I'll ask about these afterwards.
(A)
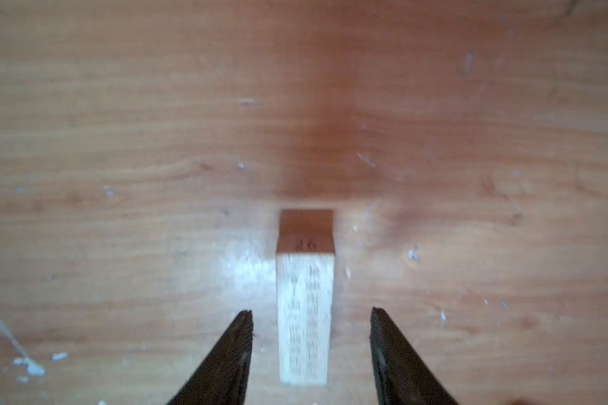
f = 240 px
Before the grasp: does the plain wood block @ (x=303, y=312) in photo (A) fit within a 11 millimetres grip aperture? no
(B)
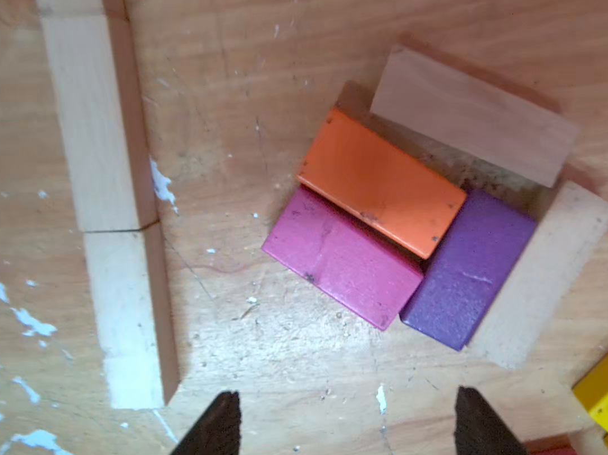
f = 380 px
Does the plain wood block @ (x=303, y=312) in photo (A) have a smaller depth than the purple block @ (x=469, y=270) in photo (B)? yes
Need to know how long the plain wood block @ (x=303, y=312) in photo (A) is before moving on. 86 millimetres
